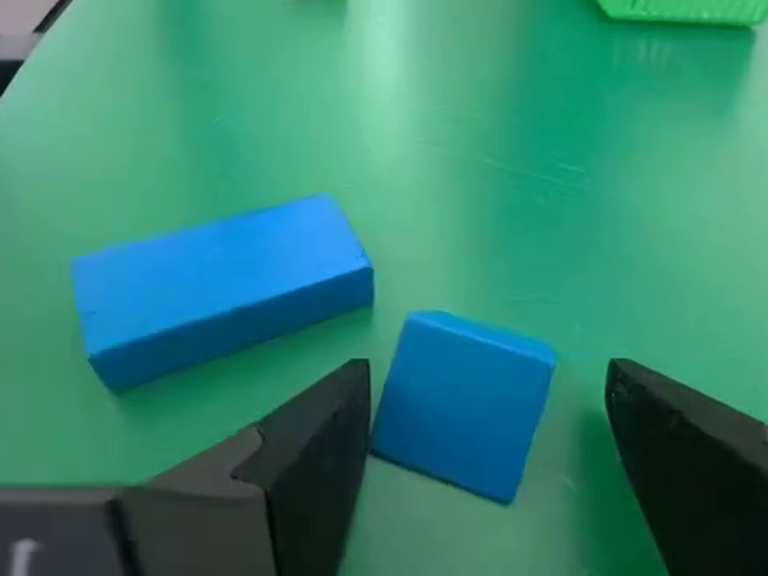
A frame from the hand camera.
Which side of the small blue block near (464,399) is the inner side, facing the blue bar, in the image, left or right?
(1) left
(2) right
1

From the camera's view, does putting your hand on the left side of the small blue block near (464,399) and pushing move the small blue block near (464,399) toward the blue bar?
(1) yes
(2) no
2

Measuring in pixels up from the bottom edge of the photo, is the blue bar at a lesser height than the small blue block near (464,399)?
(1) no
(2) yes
1

